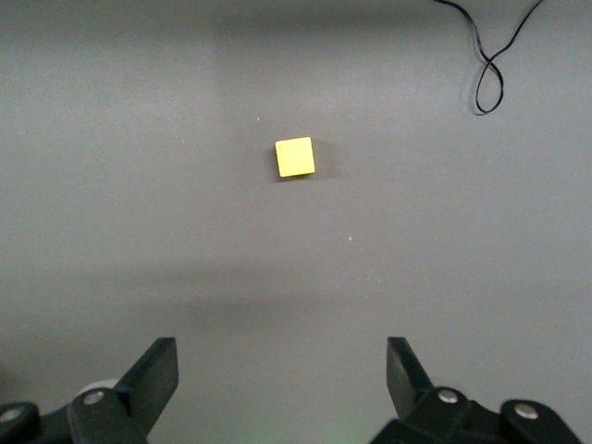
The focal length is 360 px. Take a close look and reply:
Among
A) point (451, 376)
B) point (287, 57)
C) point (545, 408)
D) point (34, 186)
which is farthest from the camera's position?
point (451, 376)

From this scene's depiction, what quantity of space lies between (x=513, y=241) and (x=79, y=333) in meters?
0.749

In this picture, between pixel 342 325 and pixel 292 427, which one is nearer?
pixel 342 325

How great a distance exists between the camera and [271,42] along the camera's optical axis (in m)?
0.525

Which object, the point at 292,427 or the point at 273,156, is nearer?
the point at 273,156

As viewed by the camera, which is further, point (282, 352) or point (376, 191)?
point (282, 352)

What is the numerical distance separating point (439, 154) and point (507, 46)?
0.177 metres

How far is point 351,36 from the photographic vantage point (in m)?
0.520

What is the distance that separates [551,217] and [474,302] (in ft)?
0.590

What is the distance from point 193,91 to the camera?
0.540 meters

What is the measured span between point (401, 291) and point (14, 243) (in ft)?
2.139

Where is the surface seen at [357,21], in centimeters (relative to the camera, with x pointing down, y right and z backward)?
(-29.3, 8.6, -51.6)

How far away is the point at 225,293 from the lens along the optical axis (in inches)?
23.61

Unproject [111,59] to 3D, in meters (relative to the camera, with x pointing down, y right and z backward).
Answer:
(-0.247, -0.282, -0.535)

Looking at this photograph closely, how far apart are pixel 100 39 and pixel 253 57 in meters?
0.232

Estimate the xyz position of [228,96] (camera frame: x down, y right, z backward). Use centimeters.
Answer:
(-19.2, -10.7, -54.1)

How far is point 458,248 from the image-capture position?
1.883 feet

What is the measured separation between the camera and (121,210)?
22.75 inches

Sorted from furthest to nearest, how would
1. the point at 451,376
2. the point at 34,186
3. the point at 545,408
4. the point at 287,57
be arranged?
1. the point at 451,376
2. the point at 34,186
3. the point at 287,57
4. the point at 545,408

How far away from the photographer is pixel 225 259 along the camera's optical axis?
23.17 inches

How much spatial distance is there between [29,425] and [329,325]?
1.763ft

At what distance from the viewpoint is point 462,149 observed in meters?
0.545

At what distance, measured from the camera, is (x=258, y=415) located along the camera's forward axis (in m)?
0.641
